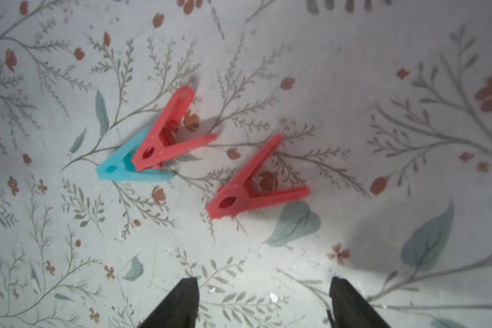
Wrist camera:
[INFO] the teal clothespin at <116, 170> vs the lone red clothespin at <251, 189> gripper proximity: The lone red clothespin
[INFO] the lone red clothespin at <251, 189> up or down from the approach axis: Up
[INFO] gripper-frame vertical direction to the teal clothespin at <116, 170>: Up
